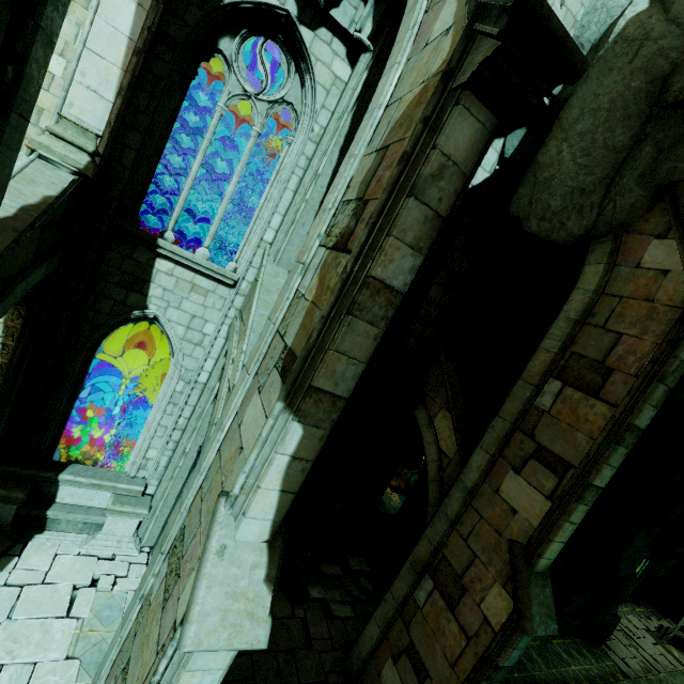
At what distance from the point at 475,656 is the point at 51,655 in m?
8.05

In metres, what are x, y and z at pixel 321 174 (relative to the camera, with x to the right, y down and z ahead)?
(-0.47, -3.79, 7.74)

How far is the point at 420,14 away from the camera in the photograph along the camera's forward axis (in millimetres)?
4539

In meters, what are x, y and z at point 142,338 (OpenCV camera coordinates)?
(-9.12, -0.17, 15.66)

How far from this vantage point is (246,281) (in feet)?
27.5

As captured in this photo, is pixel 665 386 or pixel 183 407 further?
pixel 183 407

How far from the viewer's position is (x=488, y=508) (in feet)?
24.3

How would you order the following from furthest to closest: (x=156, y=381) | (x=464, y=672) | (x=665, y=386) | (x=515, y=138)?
(x=156, y=381), (x=515, y=138), (x=464, y=672), (x=665, y=386)

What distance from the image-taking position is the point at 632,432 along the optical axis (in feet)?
19.8

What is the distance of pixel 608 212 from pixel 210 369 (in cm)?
975

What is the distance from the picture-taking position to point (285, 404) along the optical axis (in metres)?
3.69

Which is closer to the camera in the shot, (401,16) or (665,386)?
(665,386)

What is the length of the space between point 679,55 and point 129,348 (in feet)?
63.8

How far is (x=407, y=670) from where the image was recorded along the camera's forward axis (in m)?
7.61

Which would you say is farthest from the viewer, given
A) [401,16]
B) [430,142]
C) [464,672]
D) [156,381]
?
[156,381]

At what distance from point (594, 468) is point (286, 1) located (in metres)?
10.8

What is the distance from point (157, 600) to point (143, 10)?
31.7 ft

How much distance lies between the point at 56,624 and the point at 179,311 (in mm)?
6832

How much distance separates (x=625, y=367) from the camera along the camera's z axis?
6.25m

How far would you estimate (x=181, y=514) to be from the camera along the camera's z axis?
5.51 meters

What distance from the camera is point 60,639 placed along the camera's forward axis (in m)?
6.73

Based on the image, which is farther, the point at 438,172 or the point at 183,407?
the point at 183,407

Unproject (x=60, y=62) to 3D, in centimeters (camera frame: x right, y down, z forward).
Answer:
(-510, -506, 619)
